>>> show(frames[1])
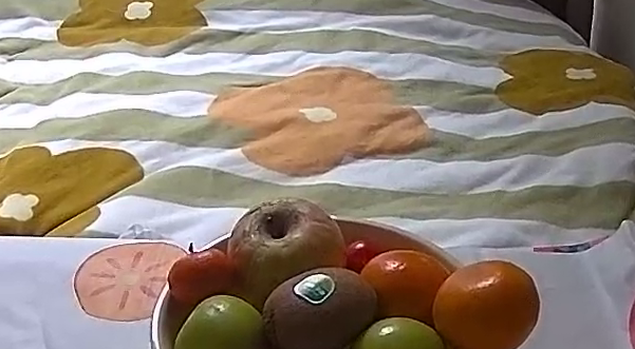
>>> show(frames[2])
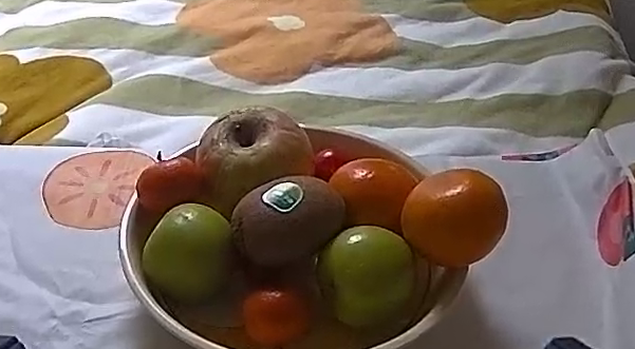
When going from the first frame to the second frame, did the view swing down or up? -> Down.
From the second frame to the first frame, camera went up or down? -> Up.
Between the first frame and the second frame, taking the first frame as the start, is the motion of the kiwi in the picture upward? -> Yes.
